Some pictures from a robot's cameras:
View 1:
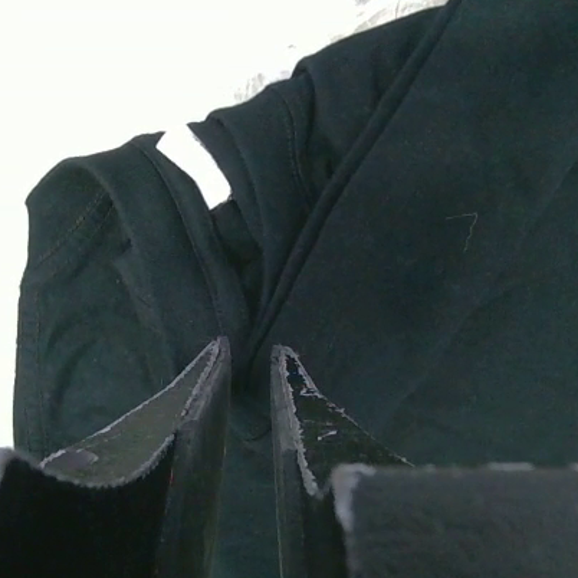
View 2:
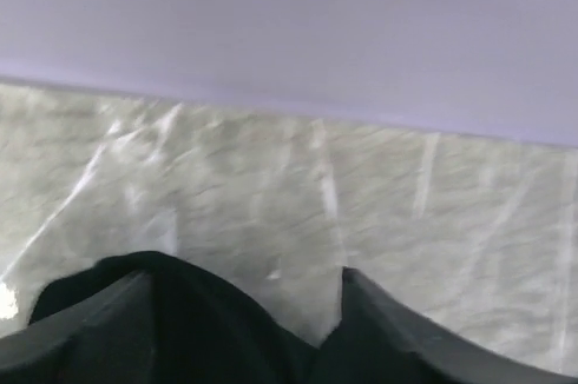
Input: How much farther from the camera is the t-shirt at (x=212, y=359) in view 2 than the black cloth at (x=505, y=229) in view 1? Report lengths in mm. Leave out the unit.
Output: 40
